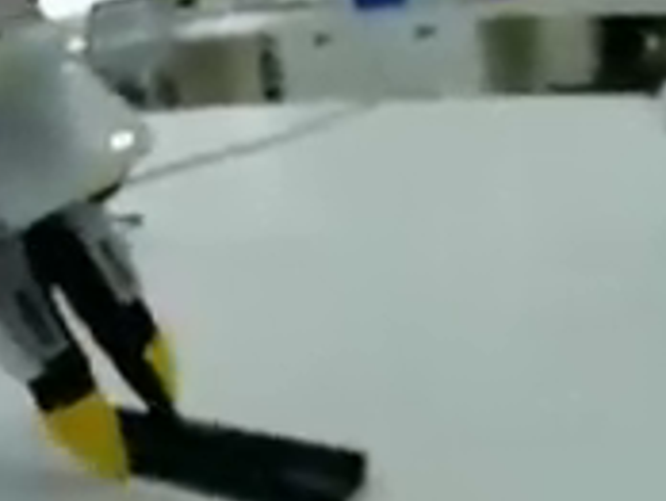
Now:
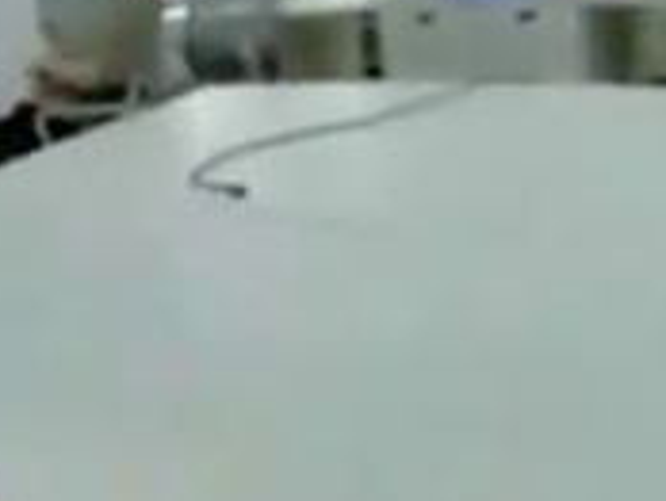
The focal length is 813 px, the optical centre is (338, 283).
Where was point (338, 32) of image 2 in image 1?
[237, 56]
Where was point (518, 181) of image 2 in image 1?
[414, 194]
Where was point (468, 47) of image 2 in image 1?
[366, 65]
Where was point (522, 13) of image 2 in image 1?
[419, 28]
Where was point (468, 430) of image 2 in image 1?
[369, 438]
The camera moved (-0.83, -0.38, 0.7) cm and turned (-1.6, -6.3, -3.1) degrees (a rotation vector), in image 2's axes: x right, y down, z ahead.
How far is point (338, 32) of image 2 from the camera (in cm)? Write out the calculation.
In image 1: (237, 56)
Lens distortion: too large to triangulate
Depth ≈ 340.8 cm
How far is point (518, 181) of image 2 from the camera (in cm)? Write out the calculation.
In image 1: (414, 194)
Lens distortion: small
Corrected for the turn = (414, 194) rotated by (1.6, 6.3, 3.1) degrees = (511, 176)
Shift in x = 511 − 518 = -7 px, too small to triangulate
Depth ≈ 72.0 cm
